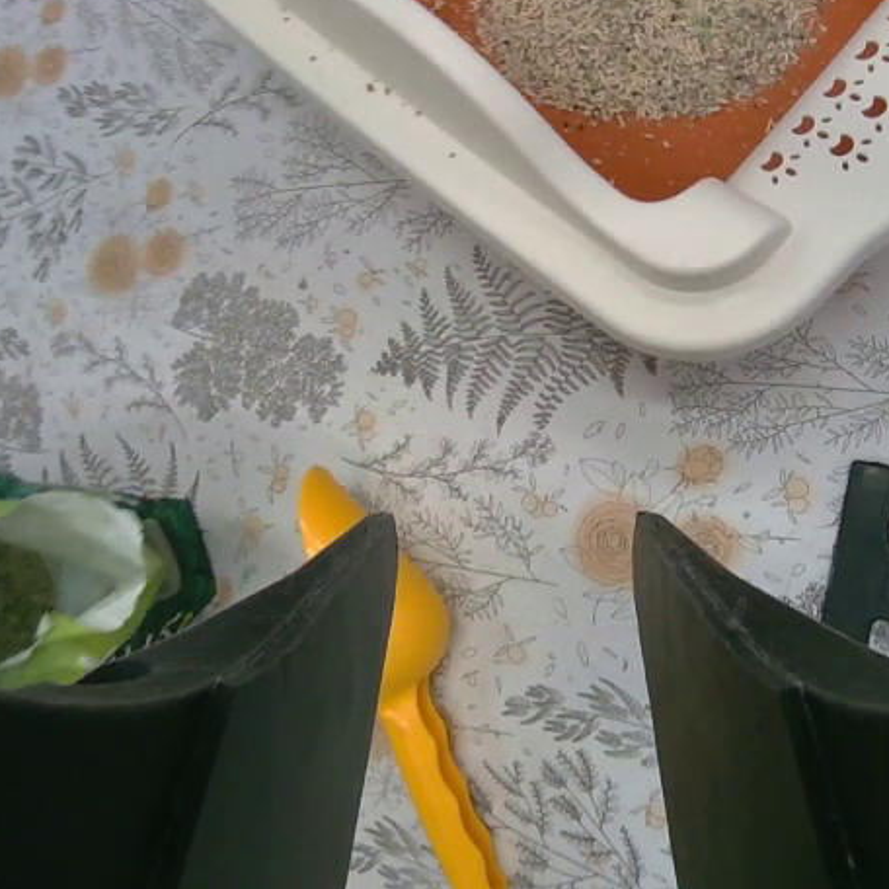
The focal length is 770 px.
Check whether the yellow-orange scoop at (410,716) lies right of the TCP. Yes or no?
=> No
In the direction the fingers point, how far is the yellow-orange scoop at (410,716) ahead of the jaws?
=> About 50 mm
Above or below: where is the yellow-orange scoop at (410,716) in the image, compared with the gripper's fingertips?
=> Below
